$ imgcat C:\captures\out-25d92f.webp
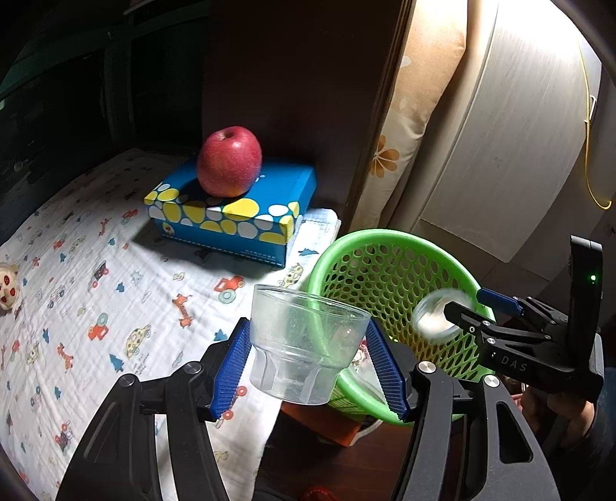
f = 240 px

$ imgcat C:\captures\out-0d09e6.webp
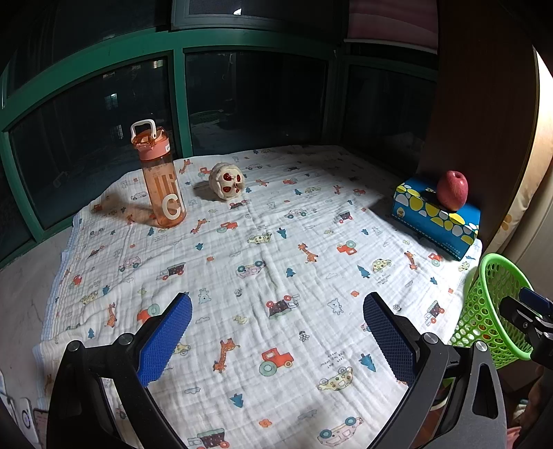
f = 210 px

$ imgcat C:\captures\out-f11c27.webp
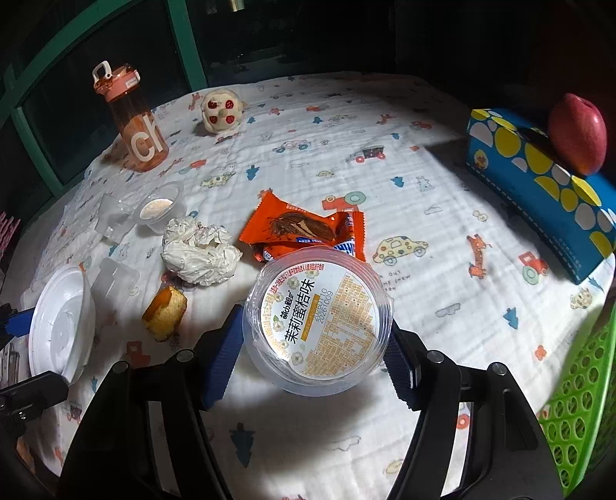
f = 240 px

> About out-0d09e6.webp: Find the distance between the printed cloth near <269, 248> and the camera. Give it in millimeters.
390
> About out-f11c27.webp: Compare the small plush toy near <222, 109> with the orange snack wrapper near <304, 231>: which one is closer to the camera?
orange snack wrapper
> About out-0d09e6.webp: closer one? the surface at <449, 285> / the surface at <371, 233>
surface at <449, 285>
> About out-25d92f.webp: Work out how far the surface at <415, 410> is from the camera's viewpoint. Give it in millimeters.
62
